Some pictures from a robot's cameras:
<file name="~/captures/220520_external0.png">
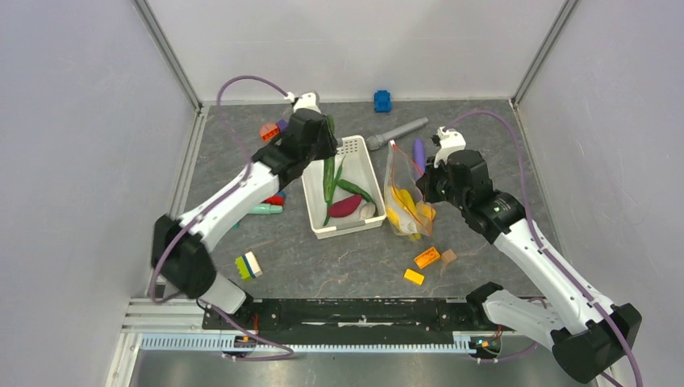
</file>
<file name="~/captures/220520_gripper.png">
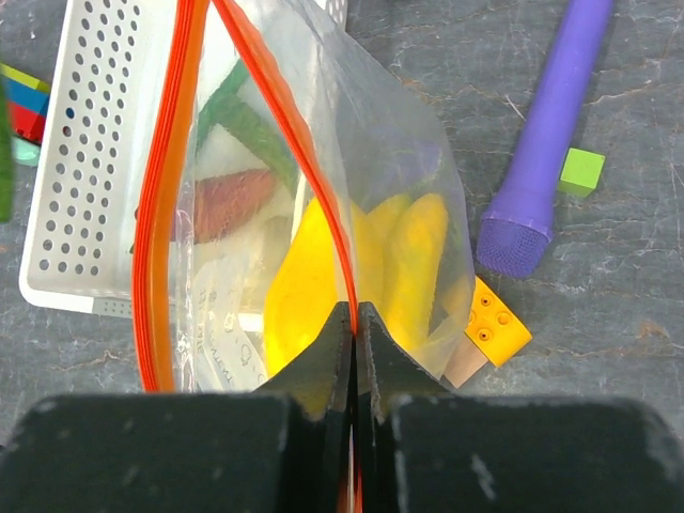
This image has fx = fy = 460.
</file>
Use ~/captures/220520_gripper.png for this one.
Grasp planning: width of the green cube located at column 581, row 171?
0.9 in
